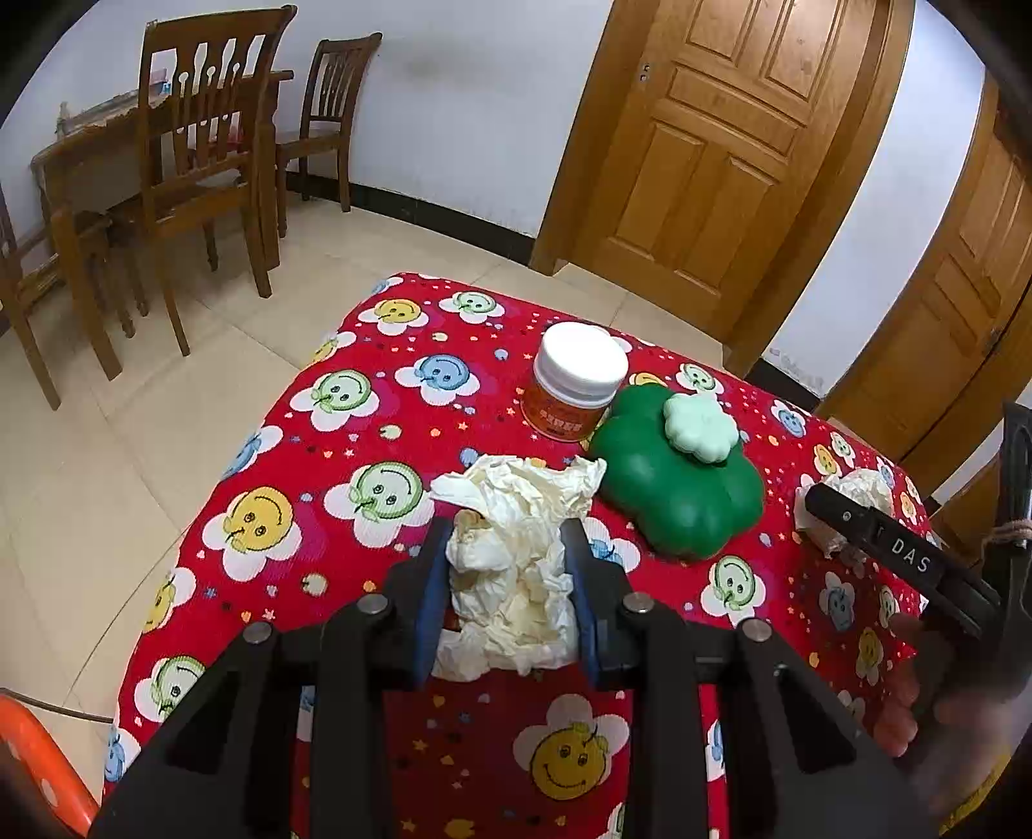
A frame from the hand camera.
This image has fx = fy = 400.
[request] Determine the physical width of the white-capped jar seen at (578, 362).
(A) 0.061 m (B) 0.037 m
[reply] B
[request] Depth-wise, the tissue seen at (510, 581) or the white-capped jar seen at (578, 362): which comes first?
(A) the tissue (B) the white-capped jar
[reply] A
